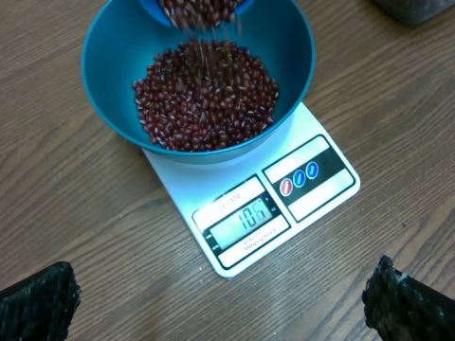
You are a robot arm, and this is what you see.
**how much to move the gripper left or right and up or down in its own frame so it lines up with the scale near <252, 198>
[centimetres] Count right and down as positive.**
(2.2, 6.7)

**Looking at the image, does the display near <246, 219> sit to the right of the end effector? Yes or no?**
Yes

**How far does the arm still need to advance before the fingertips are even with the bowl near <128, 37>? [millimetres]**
214

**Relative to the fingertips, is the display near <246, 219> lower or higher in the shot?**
Higher

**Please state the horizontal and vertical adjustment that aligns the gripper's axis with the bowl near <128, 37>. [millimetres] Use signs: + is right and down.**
(-85, -60)

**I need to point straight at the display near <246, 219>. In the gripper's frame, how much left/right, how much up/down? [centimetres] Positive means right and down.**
(1.7, 8.1)

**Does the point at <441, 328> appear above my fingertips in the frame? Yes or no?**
No

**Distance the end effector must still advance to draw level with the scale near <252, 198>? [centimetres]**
16.0

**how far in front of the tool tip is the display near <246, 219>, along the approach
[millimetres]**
149

